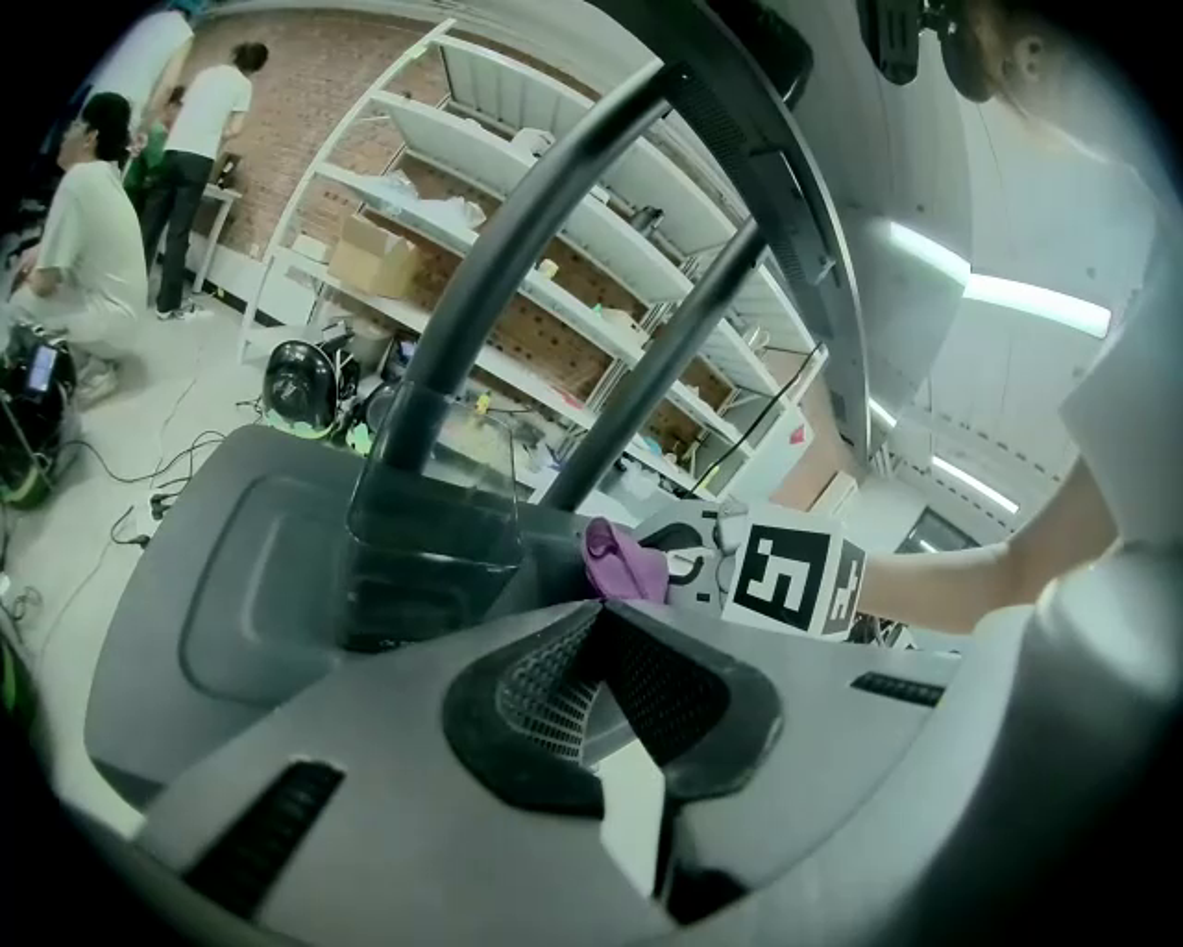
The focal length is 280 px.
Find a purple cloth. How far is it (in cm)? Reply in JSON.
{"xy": [625, 570], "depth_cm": 22.0}
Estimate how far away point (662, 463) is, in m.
1.647
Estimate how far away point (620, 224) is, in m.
1.007
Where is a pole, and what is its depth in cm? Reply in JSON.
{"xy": [634, 400], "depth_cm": 31.8}
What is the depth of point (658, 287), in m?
1.395
